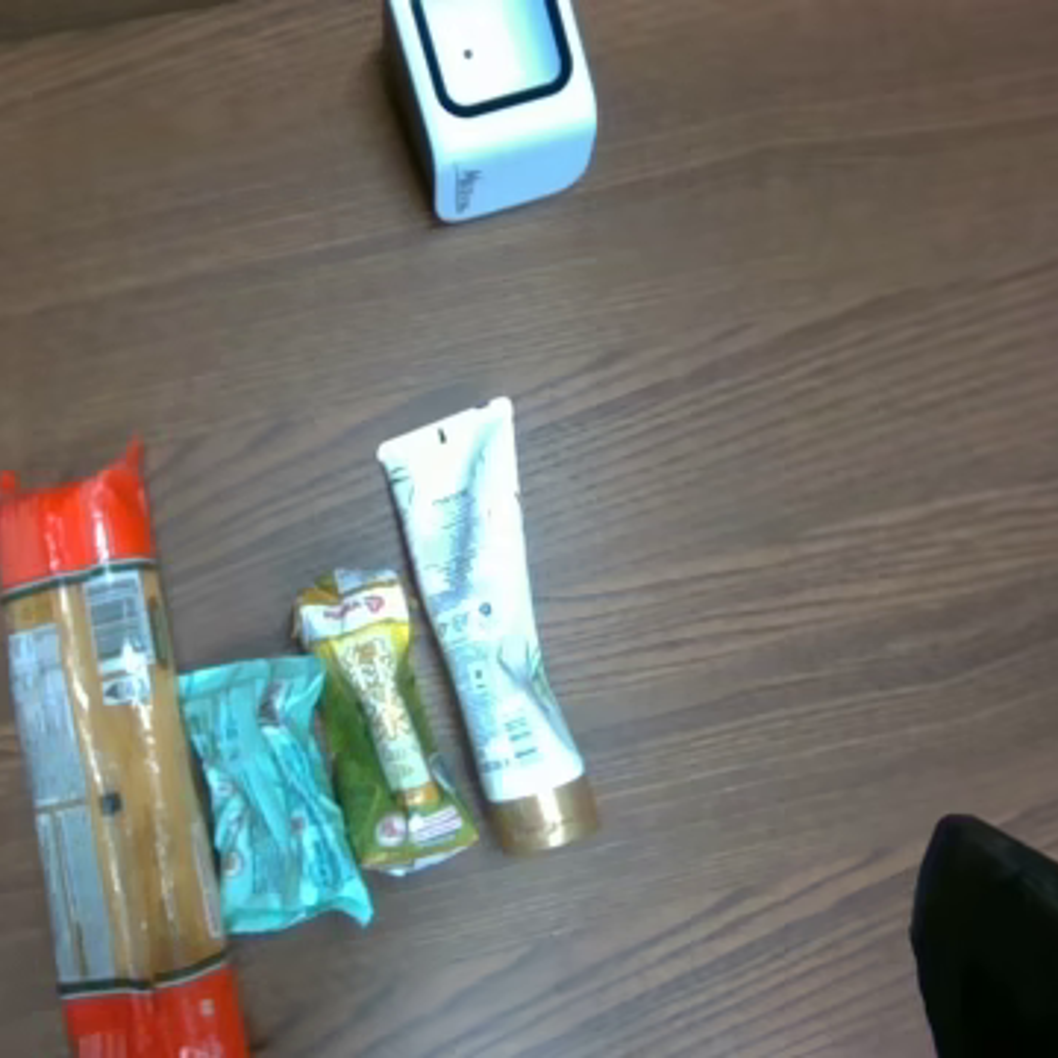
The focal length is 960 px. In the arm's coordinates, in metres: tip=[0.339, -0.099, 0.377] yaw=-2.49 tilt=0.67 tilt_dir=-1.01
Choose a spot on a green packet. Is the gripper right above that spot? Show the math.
Green packet: at (404, 812)
Spot straight below the gripper: (353, 765)
Offset right in the picture ≈ 0.022 m
Offset up in the picture ≈ -0.019 m
Picture right, in the arm's axes = (cos(yaw), sin(yaw)) = (cos(-2.49), sin(-2.49)) = (-0.795, -0.606)
Picture up, in the arm's axes = (-sin(yaw), cos(yaw)) = (0.606, -0.795)
Move = offset right * picture right + offset up * picture up = 0.022 * (-0.795, -0.606) + (-0.019) * (0.606, -0.795) = (-0.029, 0.002) m
Goal = tip + move = (0.339, -0.099) + (-0.029, 0.002) = (0.310, -0.097) m
Length of the move = sqrt((-0.029)^2 + 0.002^2) = 0.029 m
Lined up (within 0.02 m)? 0.029 >= 0.02, so no
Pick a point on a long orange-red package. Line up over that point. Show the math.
Long orange-red package: at (145, 974)
Spot straight below the gripper: (353, 765)
Offset right in the picture ≈ -0.088 m
Offset up in the picture ≈ -0.087 m
Picture right, in the arm's axes = (cos(yaw), sin(yaw)) = (cos(-2.49), sin(-2.49)) = (-0.795, -0.606)
Picture up, in the arm's axes = (-sin(yaw), cos(yaw)) = (0.606, -0.795)
Move = offset right * picture right + offset up * picture up = -0.088 * (-0.795, -0.606) + (-0.087) * (0.606, -0.795) = (0.017, 0.122) m
Goal = tip + move = (0.339, -0.099) + (0.017, 0.122) = (0.356, 0.023) m
Length of the move = sqrt(0.017^2 + 0.122^2) = 0.123 m
Lined up already (within 0.02 m)? 0.123 >= 0.02, so no
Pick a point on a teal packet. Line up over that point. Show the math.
Teal packet: at (248, 703)
Spot straight below the gripper: (353, 765)
Offset right in the picture ≈ -0.049 m
Offset up in the picture ≈ 0.028 m
Picture right, in the arm's axes = (cos(yaw), sin(yaw)) = (cos(-2.49), sin(-2.49)) = (-0.795, -0.606)
Picture up, in the arm's axes = (-sin(yaw), cos(yaw)) = (0.606, -0.795)
Move = offset right * picture right + offset up * picture up = -0.049 * (-0.795, -0.606) + 0.028 * (0.606, -0.795) = (0.056, 0.007) m
Goal = tip + move = (0.339, -0.099) + (0.056, 0.007) = (0.395, -0.092) m
Length of the move = sqrt(0.056^2 + 0.007^2) = 0.056 m
Lined up already (within 0.02 m)? 0.056 >= 0.02, so no
